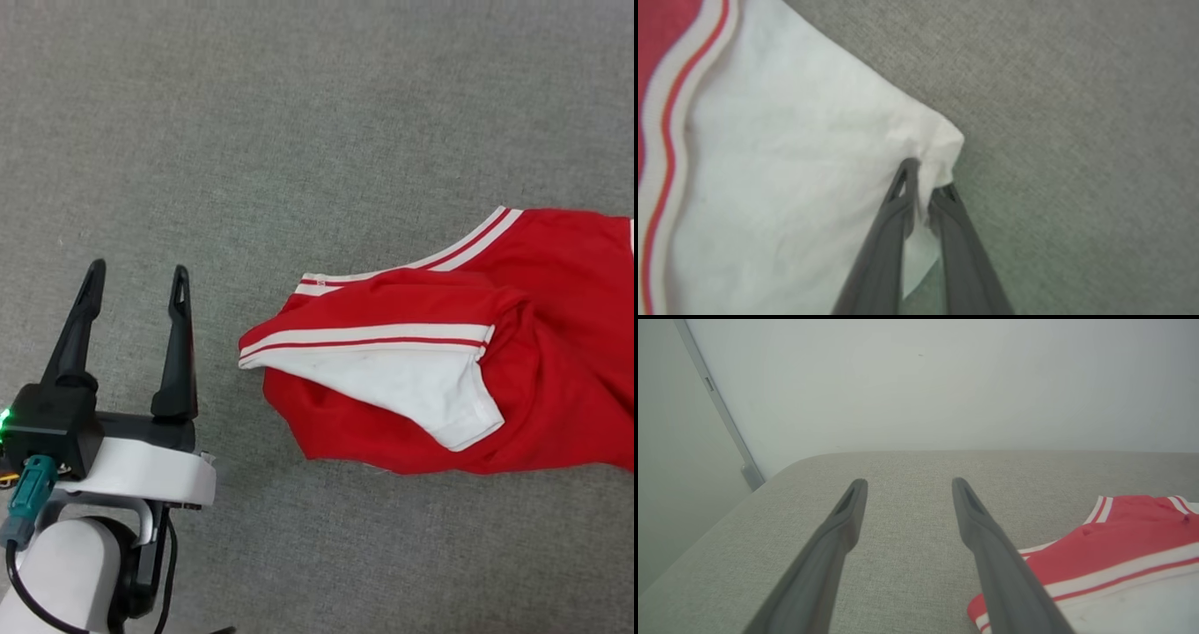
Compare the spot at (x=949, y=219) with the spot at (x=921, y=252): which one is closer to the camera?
The spot at (x=949, y=219).
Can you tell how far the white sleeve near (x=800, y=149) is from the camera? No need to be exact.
Roughly 88 mm.
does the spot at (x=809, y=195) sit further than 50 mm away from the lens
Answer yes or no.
Yes.
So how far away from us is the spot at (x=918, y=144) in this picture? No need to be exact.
Roughly 94 mm.
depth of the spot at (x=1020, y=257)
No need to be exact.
Roughly 102 mm.
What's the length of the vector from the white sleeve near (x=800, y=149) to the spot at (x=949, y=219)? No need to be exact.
Roughly 58 mm.
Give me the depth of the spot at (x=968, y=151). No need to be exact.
Roughly 99 mm.
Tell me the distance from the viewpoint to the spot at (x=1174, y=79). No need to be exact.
Roughly 115 mm.
